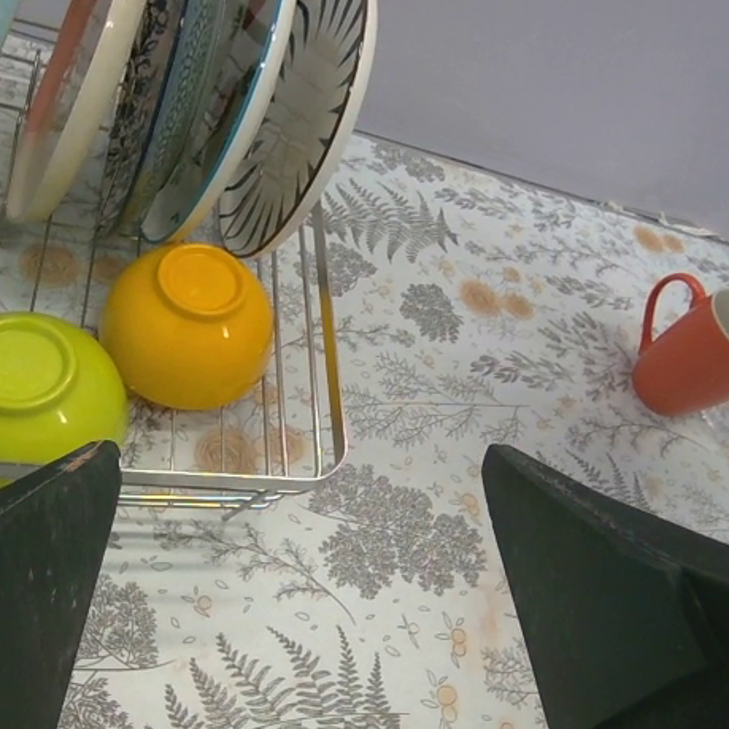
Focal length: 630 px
1. To line up with the lime-green bowl seen at column 24, row 386, should the gripper head left or head right? Answer in JSON.
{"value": "left"}
2. With the wrist camera held in place, toward which side should the rack seen at column 250, row 453 be moved to centre it horizontally in the image? Answer in JSON.
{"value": "right"}
3. The orange-yellow bowl seen at column 186, row 323 is the goal: which vertical direction on screen gets the rack seen at column 250, row 453 there? Answer in JSON.
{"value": "up"}
4. Moving the lime-green bowl seen at column 24, row 386 horizontally to reach the orange-yellow bowl seen at column 186, row 323: right or left? Answer in JSON.
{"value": "right"}
5. If we drive the gripper forward 9 cm, do the fingertips go past the point where they'd be even with the orange-yellow bowl seen at column 186, row 323? Answer in JSON.
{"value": false}
